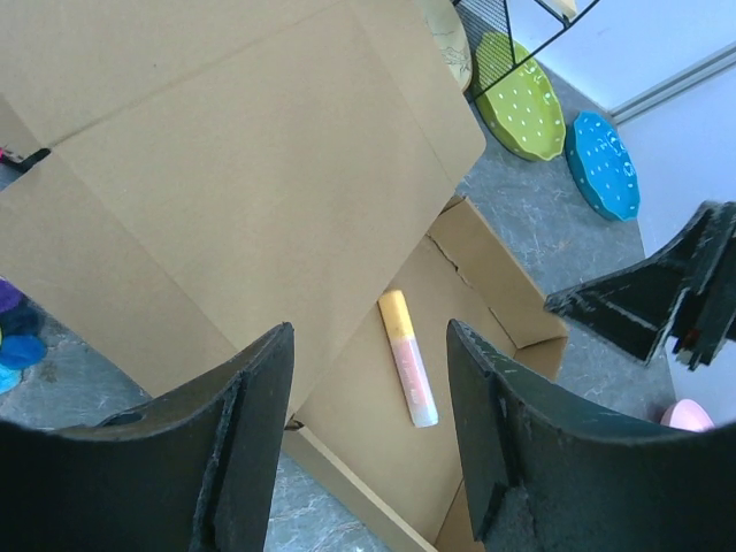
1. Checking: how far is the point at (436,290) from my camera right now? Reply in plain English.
Its depth is about 448 millimeters.
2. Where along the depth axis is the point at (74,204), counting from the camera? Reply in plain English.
Maybe 191 millimeters.
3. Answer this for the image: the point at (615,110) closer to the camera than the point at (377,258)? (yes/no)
no
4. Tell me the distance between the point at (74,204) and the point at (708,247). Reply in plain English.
That's roughly 308 millimeters.
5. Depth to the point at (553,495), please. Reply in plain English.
About 62 millimeters from the camera.
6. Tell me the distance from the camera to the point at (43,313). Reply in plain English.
That's 254 millimeters.
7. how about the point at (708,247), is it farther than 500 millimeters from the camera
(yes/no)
no
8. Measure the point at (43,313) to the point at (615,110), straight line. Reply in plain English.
I get 993 millimeters.
